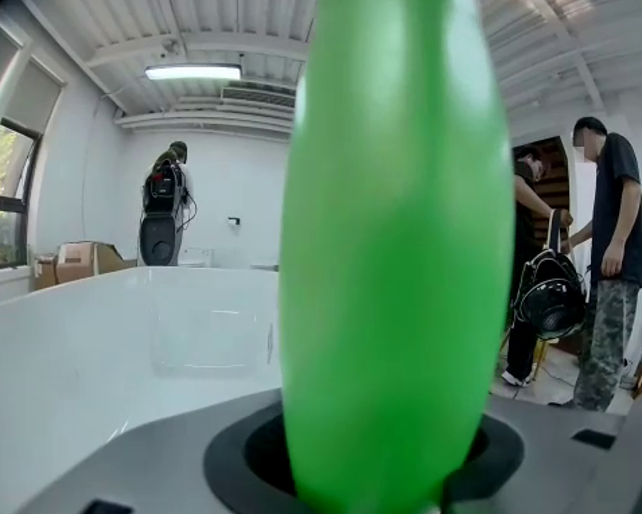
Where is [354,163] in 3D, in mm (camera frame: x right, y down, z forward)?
(18, -56, 116)

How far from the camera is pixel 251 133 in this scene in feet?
9.63

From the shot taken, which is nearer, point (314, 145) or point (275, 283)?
point (314, 145)

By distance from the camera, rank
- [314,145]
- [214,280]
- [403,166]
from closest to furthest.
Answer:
[403,166] → [314,145] → [214,280]

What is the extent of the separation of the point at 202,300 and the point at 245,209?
2.47 m

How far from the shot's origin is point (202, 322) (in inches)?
31.54

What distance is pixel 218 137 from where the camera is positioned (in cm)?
291.0

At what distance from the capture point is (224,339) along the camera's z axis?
804mm

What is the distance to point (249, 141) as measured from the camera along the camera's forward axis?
3019mm

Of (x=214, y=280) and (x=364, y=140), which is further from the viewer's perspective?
(x=214, y=280)

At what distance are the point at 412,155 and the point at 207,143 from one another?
3724mm

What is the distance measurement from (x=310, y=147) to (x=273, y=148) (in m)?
3.47

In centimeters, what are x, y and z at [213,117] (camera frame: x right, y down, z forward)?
(-153.4, -193.3, 250.7)

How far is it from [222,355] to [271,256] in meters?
2.41

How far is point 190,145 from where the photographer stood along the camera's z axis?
282.0cm

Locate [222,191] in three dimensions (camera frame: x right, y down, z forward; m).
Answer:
(-1.469, -0.981, 2.960)

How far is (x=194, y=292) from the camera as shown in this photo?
82.3cm

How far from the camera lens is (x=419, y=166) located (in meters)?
0.10

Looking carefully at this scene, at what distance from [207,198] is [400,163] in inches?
133.43

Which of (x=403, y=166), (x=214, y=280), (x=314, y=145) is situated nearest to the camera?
(x=403, y=166)

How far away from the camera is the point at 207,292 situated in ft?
2.75

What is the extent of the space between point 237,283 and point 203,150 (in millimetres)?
3023
